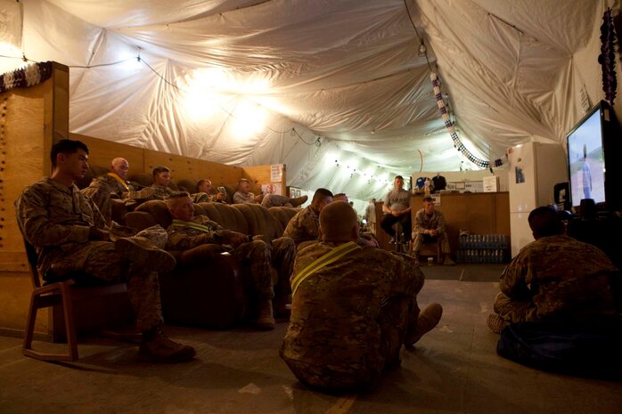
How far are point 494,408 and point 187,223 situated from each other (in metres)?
2.42

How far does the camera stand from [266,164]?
902 centimetres

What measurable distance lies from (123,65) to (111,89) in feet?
1.30

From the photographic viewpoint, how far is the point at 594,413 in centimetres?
143

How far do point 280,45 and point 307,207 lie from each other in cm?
273

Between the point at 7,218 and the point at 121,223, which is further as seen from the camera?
the point at 121,223

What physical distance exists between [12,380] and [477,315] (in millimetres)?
3031

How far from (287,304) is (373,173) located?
11698mm

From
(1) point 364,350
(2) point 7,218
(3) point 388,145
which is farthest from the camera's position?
(3) point 388,145

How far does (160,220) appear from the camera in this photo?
10.0 ft

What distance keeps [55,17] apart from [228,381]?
489 centimetres

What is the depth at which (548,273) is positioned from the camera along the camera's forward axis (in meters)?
2.07

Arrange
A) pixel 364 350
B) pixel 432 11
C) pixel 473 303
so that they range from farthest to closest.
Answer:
pixel 432 11, pixel 473 303, pixel 364 350

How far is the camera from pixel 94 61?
512 cm

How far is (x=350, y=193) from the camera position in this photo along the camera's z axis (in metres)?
14.1

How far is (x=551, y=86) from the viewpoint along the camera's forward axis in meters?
4.08

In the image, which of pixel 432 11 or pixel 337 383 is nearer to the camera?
pixel 337 383

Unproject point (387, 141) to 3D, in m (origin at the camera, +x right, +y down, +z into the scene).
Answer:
(2.05, -1.78, 10.21)

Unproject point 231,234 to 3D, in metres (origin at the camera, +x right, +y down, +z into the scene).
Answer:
(-0.64, 0.22, 3.05)

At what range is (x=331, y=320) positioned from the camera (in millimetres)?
1562

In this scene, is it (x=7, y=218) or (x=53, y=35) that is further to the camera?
(x=53, y=35)

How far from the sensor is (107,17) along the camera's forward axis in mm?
4742

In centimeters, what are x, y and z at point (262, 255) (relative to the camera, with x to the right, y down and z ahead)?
(-37, 38, 292)
